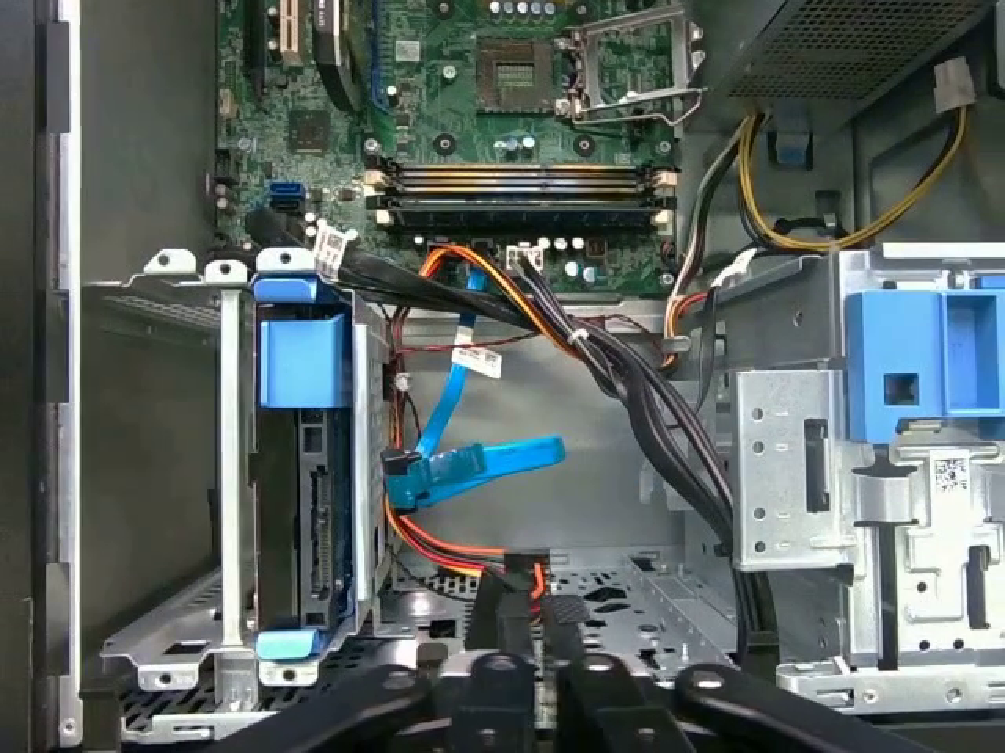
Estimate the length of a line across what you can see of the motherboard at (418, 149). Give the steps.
Physical span ≈ 24.1 cm
Edges: (219, 149), (676, 149)
Span in pixels = 676 − 219 = 457 px
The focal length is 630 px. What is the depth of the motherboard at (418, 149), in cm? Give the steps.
Distance from the camera = focal length × physical span ÷ span in pixels = 630 × 24.1 ÷ 457 = 33.2 cm
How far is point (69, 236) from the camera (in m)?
0.174
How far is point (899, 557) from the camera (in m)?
0.190
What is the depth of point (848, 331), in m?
0.190
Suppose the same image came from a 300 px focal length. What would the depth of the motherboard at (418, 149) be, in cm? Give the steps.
Distance from the camera = focal length × physical span ÷ span in pixels = 300 × 24.1 ÷ 457 = 15.8 cm
